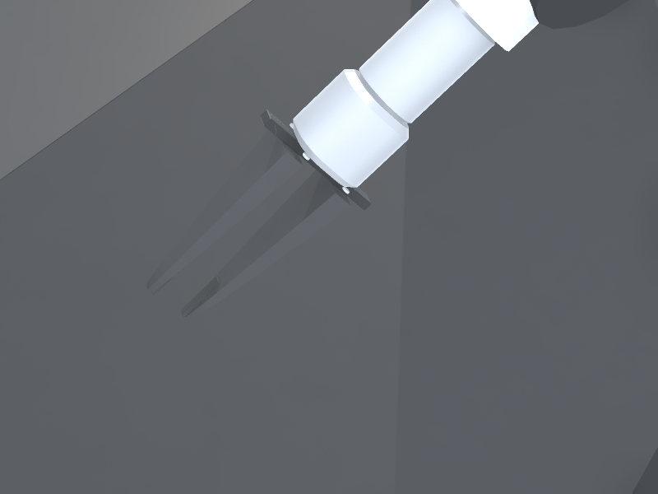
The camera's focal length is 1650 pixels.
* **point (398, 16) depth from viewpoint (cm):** 141
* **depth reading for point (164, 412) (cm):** 127
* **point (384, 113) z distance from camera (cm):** 93
